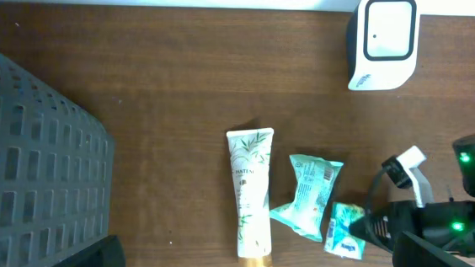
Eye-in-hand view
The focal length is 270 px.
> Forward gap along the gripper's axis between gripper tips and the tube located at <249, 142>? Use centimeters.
30.6
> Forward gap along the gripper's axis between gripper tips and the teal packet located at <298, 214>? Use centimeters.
23.4
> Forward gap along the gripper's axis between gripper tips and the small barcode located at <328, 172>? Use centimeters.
27.5
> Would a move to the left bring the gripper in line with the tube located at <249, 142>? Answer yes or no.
yes
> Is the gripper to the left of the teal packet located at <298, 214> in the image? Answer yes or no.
yes
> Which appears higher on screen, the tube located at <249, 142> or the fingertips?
the tube located at <249, 142>
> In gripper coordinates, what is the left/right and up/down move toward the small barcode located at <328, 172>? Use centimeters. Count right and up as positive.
+9.8, -13.0
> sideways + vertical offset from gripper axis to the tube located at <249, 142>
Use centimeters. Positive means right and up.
-1.8, -9.7
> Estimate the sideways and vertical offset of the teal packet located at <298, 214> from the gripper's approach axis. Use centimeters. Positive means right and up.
+5.2, -17.4
